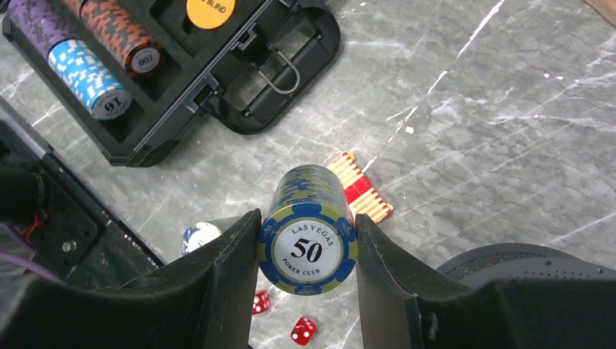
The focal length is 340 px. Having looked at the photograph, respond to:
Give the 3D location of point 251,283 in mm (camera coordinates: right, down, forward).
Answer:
(-20, 39, 123)

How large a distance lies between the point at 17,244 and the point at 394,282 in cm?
47.4

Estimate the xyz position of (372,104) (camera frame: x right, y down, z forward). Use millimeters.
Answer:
(59, -65, 316)

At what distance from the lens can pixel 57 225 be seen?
0.381 m

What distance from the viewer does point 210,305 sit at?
0.080 meters

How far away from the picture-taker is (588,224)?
26.9 centimetres

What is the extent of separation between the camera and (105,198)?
379mm

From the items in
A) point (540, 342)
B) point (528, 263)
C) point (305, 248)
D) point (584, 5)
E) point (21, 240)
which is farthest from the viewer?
point (21, 240)

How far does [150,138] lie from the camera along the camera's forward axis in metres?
0.311

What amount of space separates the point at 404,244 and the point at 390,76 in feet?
0.502

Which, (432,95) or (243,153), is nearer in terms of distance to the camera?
(432,95)

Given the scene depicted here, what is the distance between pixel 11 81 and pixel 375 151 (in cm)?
43.4

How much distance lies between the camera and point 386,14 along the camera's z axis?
31.6cm

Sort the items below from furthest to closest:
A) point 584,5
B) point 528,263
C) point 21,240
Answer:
point 21,240 > point 584,5 > point 528,263

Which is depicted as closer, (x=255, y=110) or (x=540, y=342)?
(x=540, y=342)

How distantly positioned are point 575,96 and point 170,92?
0.345m

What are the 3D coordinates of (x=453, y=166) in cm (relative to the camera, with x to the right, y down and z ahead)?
(12.8, -0.7, 29.6)

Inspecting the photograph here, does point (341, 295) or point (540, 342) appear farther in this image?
point (341, 295)

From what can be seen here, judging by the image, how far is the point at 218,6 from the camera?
31.2cm

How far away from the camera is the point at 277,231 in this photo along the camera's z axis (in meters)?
0.132

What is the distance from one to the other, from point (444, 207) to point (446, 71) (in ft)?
0.397

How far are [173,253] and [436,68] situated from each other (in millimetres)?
314

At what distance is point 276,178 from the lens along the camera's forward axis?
1.096 feet
